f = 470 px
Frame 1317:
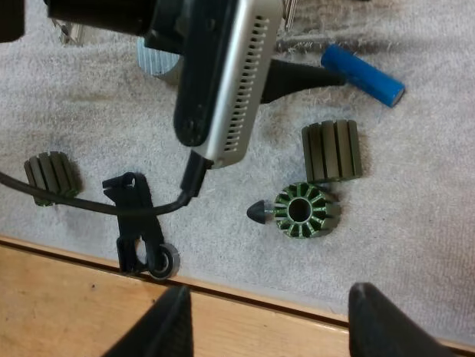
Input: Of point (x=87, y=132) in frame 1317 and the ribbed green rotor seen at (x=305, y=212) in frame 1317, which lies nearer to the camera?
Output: the ribbed green rotor seen at (x=305, y=212) in frame 1317
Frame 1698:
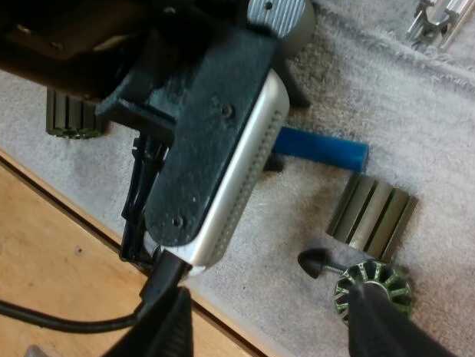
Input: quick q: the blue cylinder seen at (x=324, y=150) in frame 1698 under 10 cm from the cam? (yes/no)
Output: no
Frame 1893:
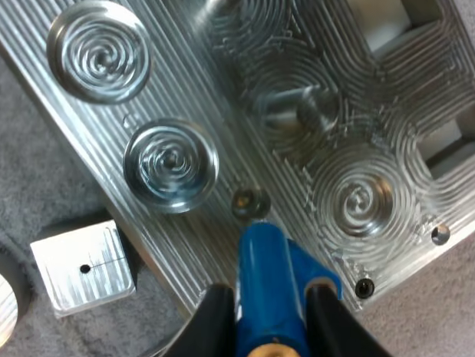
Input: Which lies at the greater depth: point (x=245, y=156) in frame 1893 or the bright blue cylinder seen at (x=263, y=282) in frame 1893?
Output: point (x=245, y=156) in frame 1893
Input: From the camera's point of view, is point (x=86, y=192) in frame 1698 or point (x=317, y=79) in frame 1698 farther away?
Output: point (x=86, y=192) in frame 1698
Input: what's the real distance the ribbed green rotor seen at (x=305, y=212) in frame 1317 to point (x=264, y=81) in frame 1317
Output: 13.5 cm
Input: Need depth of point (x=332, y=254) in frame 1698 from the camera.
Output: 29.6 cm
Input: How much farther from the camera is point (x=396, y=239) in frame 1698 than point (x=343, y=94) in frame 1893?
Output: 5.5 cm
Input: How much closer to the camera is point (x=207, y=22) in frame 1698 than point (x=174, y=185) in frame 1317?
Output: 23.8 cm
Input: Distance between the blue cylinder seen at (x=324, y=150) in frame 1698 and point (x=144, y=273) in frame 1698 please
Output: 16.1 cm
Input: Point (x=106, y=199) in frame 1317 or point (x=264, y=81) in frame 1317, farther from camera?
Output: point (x=106, y=199) in frame 1317
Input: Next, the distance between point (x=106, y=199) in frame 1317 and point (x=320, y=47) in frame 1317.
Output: 24.1 cm
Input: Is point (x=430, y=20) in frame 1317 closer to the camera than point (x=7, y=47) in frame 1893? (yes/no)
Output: no
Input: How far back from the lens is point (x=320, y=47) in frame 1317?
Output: 36.9 cm
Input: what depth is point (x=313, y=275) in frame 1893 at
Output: 16.7 cm
